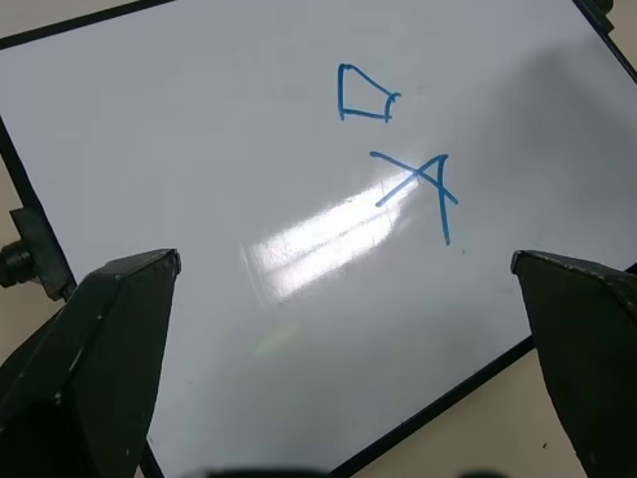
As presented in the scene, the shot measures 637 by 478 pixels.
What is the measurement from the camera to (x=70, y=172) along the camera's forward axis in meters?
0.185

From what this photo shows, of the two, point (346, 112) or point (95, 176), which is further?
point (346, 112)

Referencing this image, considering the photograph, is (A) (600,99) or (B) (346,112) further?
(A) (600,99)

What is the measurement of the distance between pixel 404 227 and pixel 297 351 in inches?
2.57

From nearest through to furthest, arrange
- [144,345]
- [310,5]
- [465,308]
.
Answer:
[144,345], [465,308], [310,5]

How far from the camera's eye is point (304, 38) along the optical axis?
224 mm

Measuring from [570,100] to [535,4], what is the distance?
0.188 ft

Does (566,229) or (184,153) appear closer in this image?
(184,153)

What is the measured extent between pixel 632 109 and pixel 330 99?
0.519 feet

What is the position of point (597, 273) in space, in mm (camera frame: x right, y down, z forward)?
(44, 5, 81)

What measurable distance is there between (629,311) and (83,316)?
0.248 feet

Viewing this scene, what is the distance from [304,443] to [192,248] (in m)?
0.079

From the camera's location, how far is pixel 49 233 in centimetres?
17.6

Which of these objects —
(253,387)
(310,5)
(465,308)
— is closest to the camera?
(253,387)

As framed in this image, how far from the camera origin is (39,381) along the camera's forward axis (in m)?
0.060

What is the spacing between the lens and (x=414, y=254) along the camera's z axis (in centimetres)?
20.3

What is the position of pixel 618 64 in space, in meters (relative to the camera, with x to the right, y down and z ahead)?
(0.156, -0.091, 0.265)

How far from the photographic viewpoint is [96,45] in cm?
20.2

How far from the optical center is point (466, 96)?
0.765 feet

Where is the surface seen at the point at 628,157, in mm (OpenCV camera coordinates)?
(149, -39, 246)

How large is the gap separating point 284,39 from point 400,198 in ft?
0.286

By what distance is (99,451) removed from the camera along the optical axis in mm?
67

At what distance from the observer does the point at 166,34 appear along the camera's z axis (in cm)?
21.0
